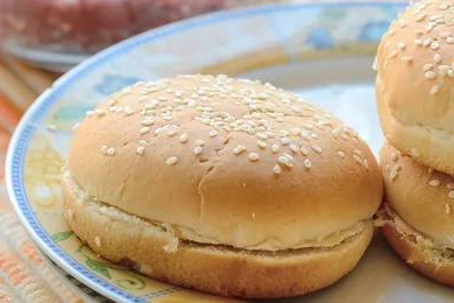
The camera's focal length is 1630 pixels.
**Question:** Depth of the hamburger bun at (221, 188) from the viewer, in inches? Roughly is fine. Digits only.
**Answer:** 21

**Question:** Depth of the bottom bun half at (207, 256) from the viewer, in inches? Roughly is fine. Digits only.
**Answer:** 21

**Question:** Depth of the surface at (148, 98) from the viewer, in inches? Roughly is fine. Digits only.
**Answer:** 23

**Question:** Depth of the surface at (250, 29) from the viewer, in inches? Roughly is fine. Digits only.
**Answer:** 28

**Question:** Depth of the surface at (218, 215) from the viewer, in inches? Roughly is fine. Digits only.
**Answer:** 21

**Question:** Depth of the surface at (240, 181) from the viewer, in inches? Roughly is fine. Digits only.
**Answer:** 21

